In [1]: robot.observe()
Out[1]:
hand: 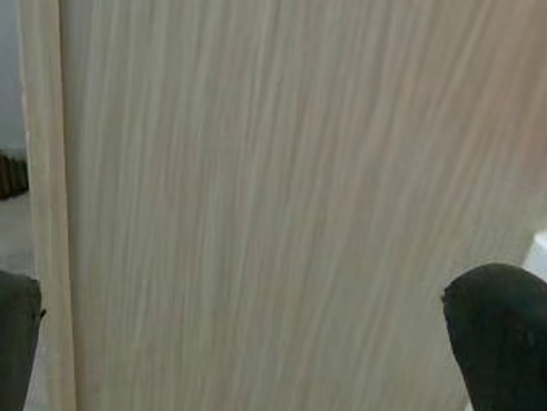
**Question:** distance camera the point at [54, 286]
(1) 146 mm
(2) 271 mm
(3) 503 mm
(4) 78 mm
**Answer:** (2) 271 mm

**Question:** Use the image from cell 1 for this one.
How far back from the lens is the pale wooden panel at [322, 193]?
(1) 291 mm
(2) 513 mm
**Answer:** (1) 291 mm

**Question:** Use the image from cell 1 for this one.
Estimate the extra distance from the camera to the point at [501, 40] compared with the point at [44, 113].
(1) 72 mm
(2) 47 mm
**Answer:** (2) 47 mm

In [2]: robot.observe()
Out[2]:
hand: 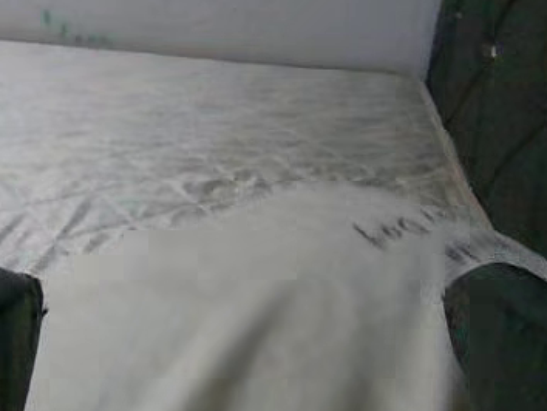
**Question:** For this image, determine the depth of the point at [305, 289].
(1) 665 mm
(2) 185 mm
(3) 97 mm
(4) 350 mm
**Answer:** (4) 350 mm

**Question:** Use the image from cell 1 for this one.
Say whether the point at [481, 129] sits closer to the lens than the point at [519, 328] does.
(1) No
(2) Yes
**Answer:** (1) No

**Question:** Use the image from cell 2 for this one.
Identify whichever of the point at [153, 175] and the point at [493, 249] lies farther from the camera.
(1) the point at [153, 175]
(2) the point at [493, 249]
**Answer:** (1) the point at [153, 175]

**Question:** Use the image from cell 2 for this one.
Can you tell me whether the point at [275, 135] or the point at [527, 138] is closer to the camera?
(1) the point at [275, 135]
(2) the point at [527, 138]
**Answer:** (2) the point at [527, 138]

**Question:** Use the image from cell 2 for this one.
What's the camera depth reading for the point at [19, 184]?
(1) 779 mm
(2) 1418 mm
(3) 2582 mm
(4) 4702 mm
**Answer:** (1) 779 mm

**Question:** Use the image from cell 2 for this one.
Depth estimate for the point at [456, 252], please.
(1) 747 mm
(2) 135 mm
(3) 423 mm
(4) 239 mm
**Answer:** (3) 423 mm

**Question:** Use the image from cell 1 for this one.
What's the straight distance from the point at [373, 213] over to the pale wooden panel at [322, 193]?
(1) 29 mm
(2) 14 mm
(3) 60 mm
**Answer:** (1) 29 mm

